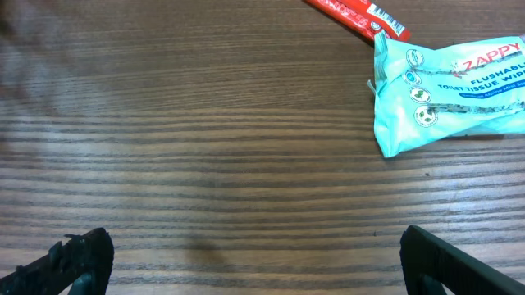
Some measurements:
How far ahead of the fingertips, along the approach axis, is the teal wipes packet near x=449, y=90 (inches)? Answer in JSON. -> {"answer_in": 4.0}
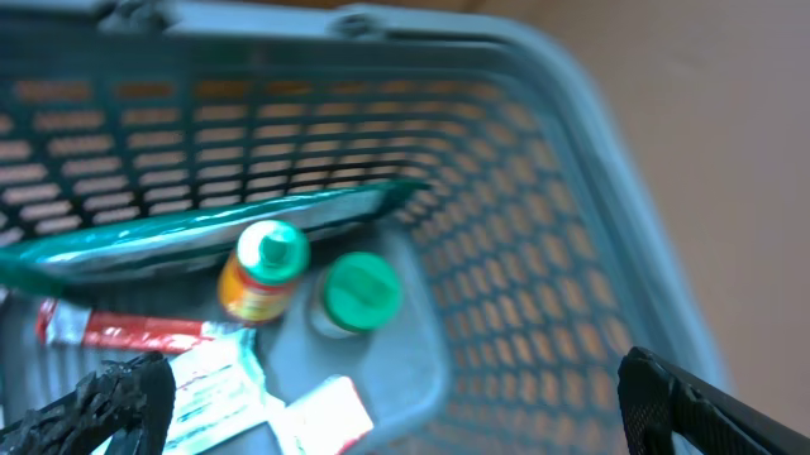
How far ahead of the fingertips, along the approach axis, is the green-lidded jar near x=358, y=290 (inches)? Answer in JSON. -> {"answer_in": 8.4}
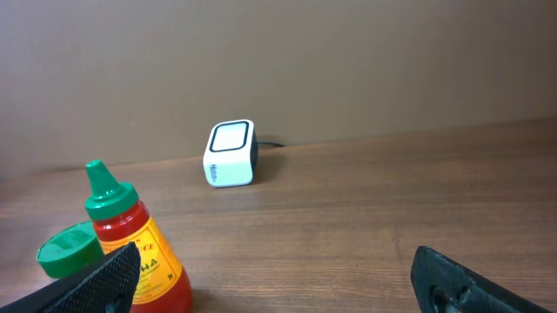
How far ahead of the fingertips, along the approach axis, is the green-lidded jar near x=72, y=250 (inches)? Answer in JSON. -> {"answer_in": 6.0}
